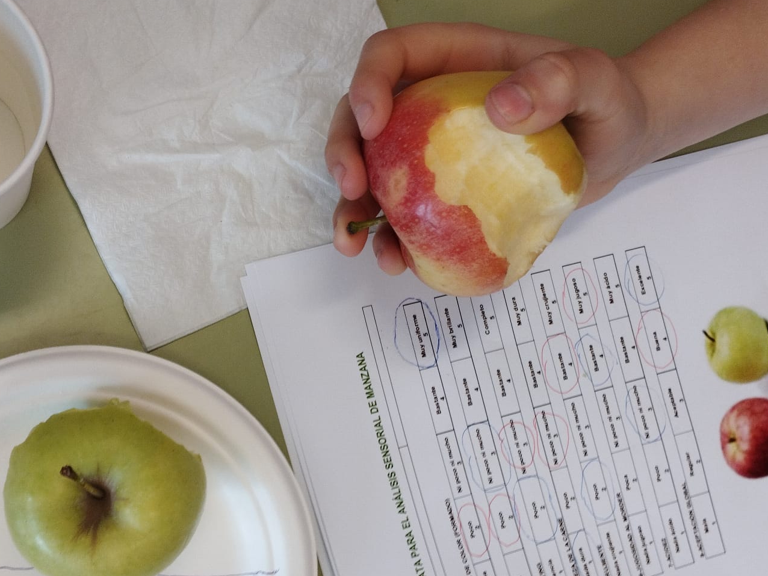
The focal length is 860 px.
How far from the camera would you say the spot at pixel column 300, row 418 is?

38.7 centimeters.

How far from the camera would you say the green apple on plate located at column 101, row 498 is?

33.0 centimeters.

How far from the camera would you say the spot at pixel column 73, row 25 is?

36.8 centimeters.

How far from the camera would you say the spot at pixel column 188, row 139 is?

37.8 centimeters.

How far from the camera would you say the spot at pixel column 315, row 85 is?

38.4 centimeters.

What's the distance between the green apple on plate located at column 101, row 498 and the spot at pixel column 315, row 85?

20.3 centimeters.

